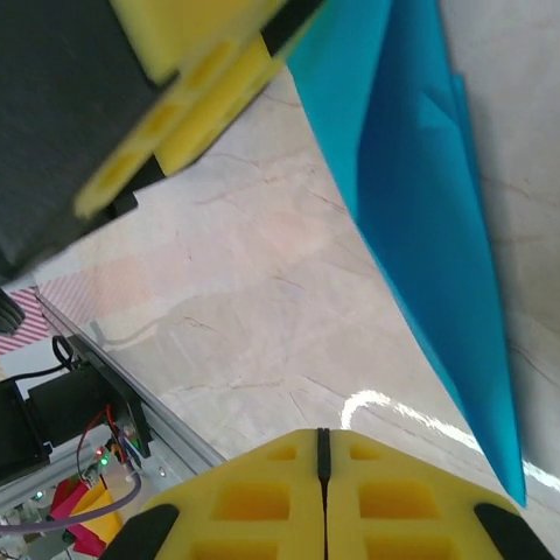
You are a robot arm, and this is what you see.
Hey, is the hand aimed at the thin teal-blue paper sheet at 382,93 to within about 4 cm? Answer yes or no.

No

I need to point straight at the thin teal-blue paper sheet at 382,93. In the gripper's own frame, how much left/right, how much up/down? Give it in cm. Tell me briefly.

It's 1.2 cm right and 6.5 cm up.

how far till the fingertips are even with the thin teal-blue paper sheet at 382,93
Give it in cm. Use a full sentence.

Ignoring sideways offset, the thin teal-blue paper sheet at 382,93 is ahead of the fingertips along the tool axis by 4.0 cm.

